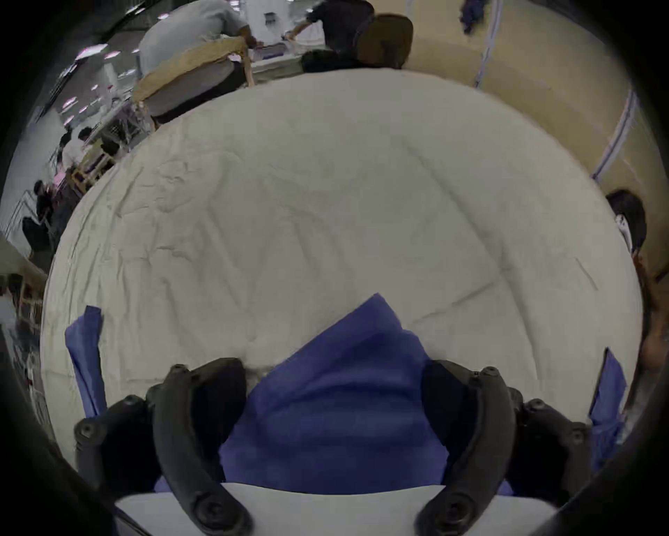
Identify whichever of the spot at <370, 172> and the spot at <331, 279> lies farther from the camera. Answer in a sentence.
Looking at the spot at <370, 172> and the spot at <331, 279>, the one further back is the spot at <370, 172>.
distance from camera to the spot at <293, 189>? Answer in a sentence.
The distance between the lens and the spot at <293, 189> is 0.135 metres.
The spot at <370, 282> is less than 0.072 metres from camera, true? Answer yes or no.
no
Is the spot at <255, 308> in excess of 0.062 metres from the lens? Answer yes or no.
yes
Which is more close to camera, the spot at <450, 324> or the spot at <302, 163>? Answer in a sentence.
From the camera's viewpoint, the closer of the spot at <450, 324> and the spot at <302, 163> is the spot at <450, 324>.
